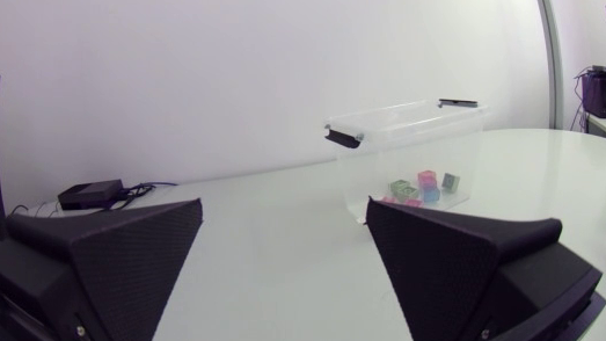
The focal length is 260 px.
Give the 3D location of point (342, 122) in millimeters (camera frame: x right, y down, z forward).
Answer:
(75, -90, 489)

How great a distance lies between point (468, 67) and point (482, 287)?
1044 millimetres

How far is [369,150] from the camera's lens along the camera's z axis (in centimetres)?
36.1

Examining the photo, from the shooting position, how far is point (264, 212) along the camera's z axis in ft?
1.800

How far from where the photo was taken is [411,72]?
0.783m

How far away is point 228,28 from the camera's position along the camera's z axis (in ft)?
2.181

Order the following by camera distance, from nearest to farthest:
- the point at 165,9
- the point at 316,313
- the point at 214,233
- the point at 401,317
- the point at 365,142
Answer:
the point at 401,317
the point at 316,313
the point at 365,142
the point at 214,233
the point at 165,9

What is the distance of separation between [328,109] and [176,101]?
1.537 feet

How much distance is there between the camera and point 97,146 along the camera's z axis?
71.1 centimetres

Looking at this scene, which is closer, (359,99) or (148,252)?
(148,252)

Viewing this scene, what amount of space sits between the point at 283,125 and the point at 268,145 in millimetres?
76

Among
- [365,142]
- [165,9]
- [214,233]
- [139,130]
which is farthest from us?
[139,130]

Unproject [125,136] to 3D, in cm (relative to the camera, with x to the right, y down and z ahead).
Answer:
(-58.1, -9.7, 71.8)

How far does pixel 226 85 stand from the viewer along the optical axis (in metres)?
0.719

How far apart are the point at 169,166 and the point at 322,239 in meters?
0.589

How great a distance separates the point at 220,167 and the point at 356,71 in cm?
52.0

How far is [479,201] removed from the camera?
42.8 cm

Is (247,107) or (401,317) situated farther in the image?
(247,107)

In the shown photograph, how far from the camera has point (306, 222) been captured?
0.487 metres

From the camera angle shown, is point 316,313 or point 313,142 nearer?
point 316,313

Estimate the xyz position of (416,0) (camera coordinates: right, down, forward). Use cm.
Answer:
(40.7, -56.5, 70.4)

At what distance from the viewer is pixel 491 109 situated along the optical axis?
0.875 meters

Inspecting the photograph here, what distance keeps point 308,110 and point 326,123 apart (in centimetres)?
32.6
